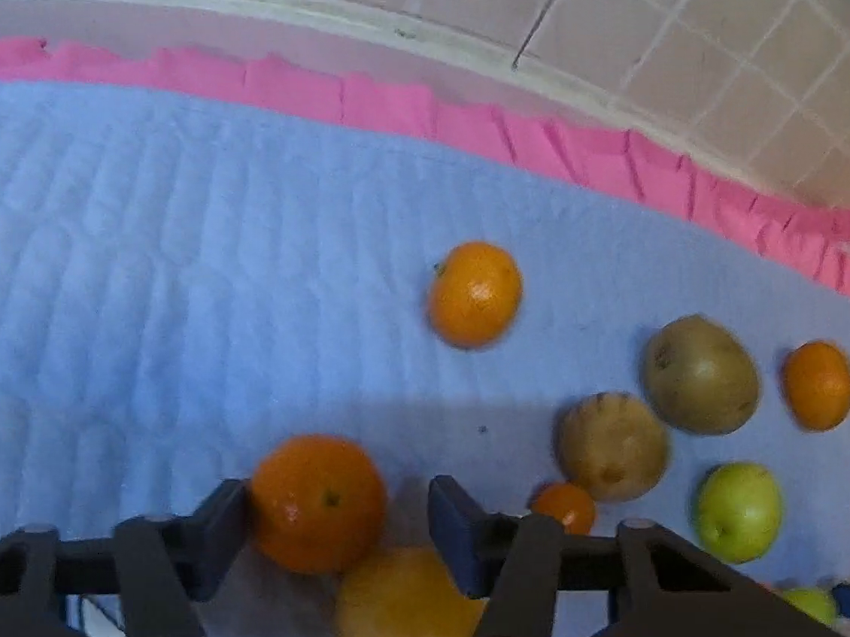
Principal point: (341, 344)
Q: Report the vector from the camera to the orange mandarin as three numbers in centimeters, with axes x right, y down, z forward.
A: (-0.6, 3.8, 13.3)
